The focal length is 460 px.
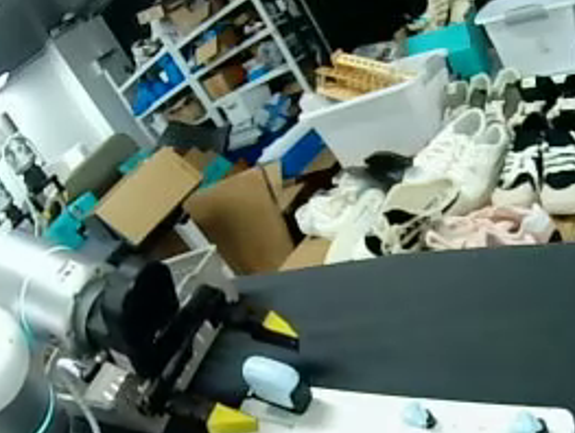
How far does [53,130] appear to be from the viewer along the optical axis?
456.9 cm

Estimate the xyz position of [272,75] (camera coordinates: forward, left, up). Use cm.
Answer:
(370.8, 17.6, 116.5)

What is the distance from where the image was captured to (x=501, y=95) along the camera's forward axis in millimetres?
1133

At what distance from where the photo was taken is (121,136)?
153.67 inches

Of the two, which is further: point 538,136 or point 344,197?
point 344,197

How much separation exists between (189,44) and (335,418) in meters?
4.24

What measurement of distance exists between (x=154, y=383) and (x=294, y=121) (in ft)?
11.24

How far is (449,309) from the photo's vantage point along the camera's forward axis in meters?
0.37

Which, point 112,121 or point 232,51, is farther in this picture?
point 112,121

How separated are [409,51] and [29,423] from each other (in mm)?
1456

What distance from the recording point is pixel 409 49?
56.94 inches

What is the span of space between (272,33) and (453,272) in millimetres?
3458

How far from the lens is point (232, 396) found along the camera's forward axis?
1.478ft

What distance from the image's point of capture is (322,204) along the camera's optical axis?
1.16 metres

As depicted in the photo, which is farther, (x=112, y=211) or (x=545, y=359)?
(x=112, y=211)

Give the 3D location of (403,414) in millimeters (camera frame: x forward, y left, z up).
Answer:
(283, -76, -133)

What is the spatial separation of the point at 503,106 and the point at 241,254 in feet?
3.76

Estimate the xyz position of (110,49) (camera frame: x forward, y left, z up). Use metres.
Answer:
(5.092, 2.223, 2.094)

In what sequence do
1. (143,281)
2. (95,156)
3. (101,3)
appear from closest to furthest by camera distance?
(143,281) → (95,156) → (101,3)

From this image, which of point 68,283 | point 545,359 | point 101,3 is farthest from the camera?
point 101,3

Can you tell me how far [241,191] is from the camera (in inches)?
69.70

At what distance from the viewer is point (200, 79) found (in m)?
4.16

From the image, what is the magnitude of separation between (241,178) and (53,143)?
12.323ft
